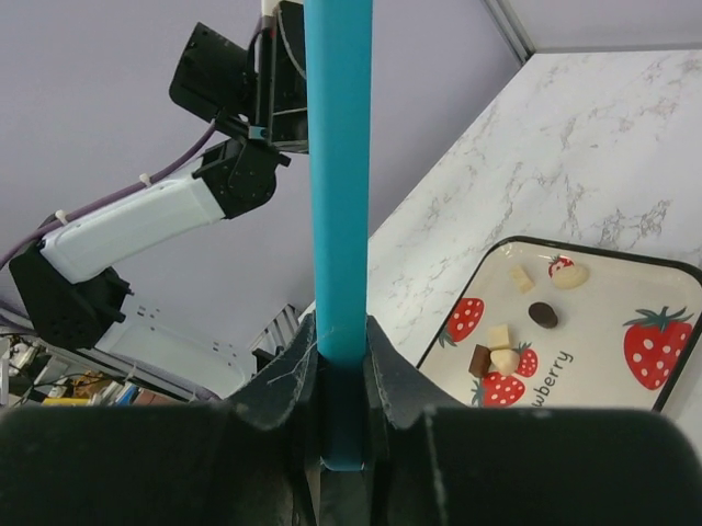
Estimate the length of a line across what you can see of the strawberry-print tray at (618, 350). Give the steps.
Actual size ≈ 26.7 cm
Edge pixels: (450, 313), (690, 352)
Size in the image = sqrt((690 - 450)^2 + (352 - 313)^2) = 243 px
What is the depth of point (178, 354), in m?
0.54
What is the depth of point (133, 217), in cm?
42.3
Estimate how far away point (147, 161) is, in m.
0.72
